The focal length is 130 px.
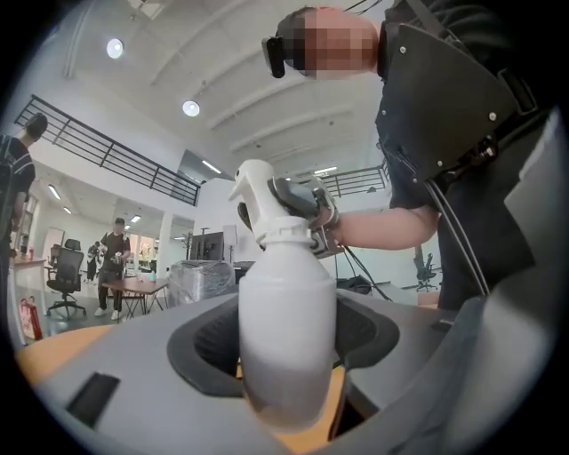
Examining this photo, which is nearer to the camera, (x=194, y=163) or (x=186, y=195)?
(x=186, y=195)

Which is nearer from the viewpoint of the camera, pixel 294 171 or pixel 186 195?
pixel 186 195

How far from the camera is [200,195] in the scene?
5.15m

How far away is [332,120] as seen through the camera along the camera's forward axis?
17.843 feet

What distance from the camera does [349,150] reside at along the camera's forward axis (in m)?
7.12

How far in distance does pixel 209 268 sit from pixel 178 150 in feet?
20.32

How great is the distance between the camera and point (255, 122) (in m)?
5.66

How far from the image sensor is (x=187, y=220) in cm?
496.7

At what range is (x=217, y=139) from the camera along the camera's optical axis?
626.0 cm

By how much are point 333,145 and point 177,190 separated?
329.21 inches

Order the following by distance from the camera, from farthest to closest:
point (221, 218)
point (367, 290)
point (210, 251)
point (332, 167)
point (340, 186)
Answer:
point (332, 167), point (340, 186), point (221, 218), point (210, 251), point (367, 290)

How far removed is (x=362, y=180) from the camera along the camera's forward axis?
16.641 ft

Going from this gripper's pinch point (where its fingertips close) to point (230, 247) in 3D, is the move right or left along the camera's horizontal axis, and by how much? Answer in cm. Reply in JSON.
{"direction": "left", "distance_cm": 144.8}

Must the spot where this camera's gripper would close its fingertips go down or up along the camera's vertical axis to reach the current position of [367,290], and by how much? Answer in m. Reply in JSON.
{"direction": "down", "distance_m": 0.816}

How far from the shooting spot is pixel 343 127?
5.74m

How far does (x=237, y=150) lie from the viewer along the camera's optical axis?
7.28m

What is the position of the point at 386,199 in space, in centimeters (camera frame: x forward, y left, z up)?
(433.9, -387.8, 95.2)

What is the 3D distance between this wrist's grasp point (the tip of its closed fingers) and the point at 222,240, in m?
3.85

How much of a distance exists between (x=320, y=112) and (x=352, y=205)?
184.94 inches

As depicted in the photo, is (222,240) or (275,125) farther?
(275,125)

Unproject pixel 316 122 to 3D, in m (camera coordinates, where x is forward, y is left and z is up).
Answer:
(5.633, -1.628, 5.110)

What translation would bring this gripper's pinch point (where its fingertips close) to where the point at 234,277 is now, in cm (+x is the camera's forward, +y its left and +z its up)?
(165.8, 71.9, -70.6)

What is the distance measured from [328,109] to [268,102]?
2.77 m

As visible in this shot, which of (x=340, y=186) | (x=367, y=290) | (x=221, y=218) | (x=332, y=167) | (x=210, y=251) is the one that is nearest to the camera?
(x=367, y=290)

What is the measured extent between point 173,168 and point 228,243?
14.791ft

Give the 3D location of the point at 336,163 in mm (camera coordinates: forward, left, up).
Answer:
(8310, -3543, 4118)

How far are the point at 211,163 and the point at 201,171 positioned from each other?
1436mm
